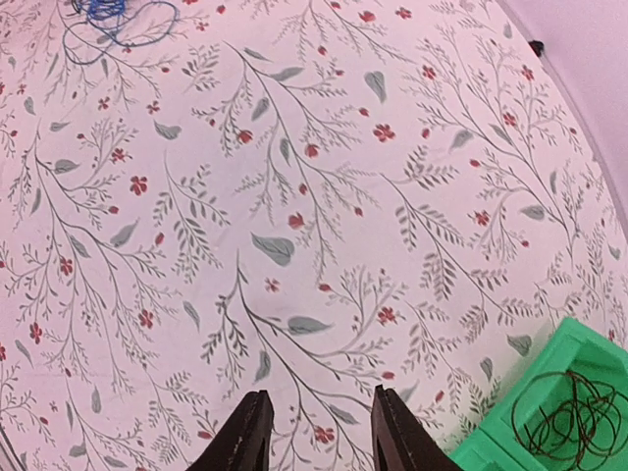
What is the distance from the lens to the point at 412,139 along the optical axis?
25.8 cm

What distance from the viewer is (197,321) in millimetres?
231

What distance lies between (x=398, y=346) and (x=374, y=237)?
0.085 m

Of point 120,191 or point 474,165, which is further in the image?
point 474,165

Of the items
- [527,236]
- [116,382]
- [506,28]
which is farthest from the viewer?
[506,28]

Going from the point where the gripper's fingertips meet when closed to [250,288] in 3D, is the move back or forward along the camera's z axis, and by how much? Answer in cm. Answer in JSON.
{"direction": "forward", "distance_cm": 14.3}

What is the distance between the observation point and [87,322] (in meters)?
0.223

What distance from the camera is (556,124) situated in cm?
27.4

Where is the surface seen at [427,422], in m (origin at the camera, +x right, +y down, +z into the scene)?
(0.091, 0.153, 0.232)

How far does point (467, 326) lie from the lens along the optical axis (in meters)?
0.243

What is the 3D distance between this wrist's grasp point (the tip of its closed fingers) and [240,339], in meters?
0.151

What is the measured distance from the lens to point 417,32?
0.272 metres

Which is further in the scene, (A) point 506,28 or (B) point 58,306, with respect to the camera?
(A) point 506,28

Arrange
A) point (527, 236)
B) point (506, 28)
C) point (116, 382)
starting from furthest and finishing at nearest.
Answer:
point (506, 28)
point (527, 236)
point (116, 382)

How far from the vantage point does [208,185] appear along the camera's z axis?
9.54 inches

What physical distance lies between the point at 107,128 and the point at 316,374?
26.6cm

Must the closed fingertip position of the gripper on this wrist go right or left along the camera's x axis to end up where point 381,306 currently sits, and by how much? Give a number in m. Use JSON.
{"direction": "right", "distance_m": 0.047}

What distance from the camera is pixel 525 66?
0.916ft

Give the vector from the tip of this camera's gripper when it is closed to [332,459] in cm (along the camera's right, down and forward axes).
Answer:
(1.2, 12.7, 13.1)

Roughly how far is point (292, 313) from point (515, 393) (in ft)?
0.614

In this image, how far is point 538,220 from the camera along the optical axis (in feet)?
0.849

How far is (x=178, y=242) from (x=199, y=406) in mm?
127

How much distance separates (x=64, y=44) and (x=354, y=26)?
0.307 metres

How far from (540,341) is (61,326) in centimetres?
42.2

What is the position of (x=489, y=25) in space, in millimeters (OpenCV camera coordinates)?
(190, -228, 282)

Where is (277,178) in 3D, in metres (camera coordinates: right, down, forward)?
(-0.028, -0.041, 0.246)

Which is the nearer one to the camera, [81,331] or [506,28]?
[81,331]
